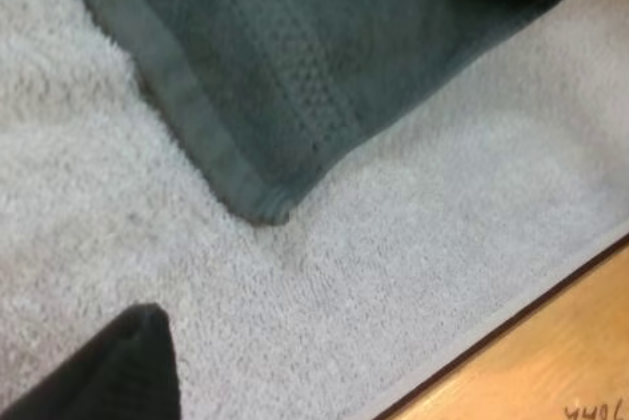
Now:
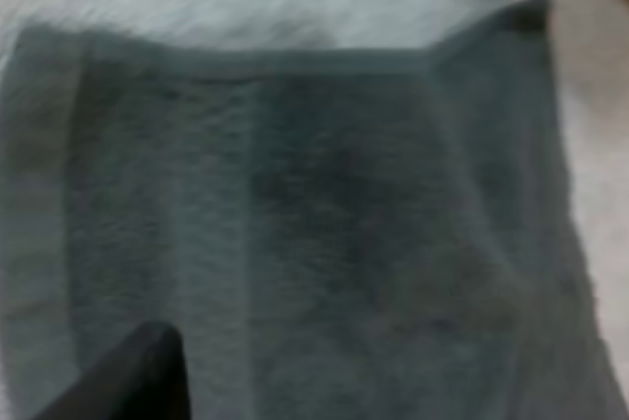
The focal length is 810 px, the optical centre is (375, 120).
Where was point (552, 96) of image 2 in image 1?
out of view
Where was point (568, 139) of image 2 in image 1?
out of view
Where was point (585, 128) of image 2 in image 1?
out of view
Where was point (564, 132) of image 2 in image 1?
out of view
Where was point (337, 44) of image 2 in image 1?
out of view
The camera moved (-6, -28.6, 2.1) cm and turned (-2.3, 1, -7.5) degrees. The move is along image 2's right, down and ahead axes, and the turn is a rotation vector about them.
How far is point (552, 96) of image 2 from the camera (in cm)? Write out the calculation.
Match in image 1: out of view, so can't triangulate
Estimated depth ≈ 36.1 cm
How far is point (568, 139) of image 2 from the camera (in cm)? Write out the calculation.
Match in image 1: out of view, so can't triangulate
Estimated depth ≈ 36.8 cm
